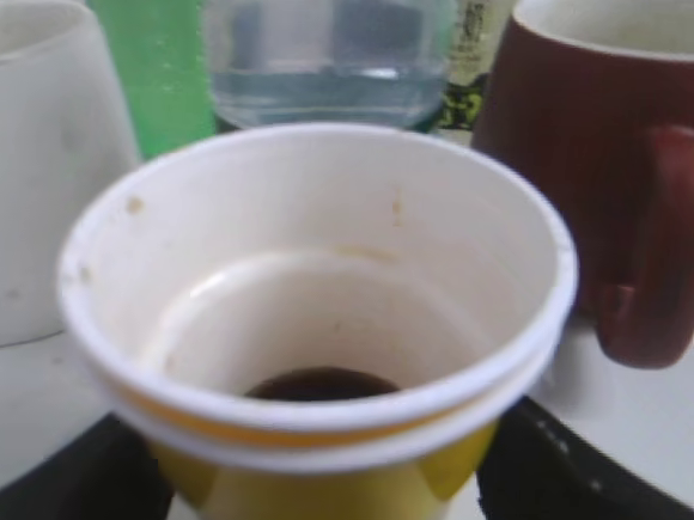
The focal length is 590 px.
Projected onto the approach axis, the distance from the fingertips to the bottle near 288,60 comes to 0.03m.
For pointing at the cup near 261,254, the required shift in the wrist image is up.
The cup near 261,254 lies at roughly 0.11m from the camera.
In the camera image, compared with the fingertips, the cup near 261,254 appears higher.
